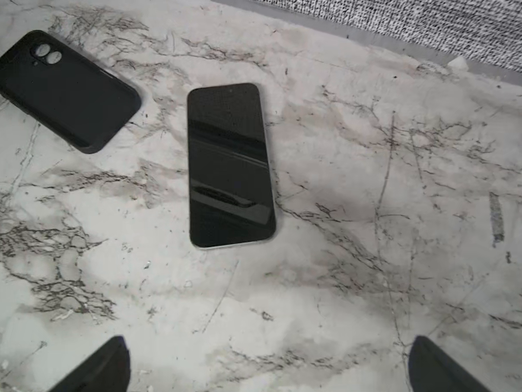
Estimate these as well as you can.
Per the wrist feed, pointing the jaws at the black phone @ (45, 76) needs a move up.
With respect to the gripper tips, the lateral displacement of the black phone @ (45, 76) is 226 mm to the left.
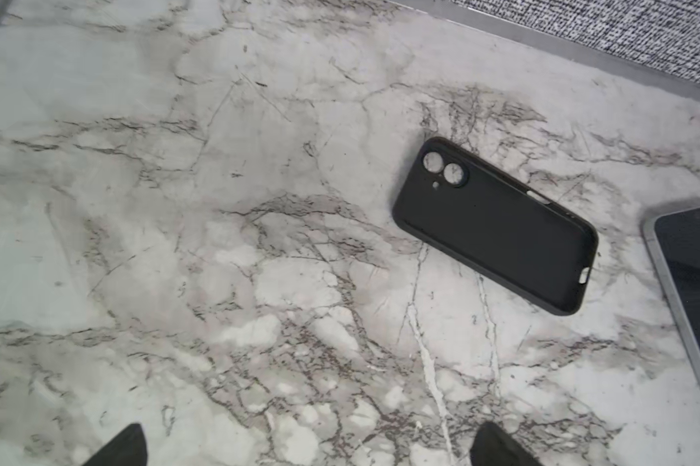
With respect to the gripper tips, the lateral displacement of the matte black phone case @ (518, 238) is 164 mm to the right.
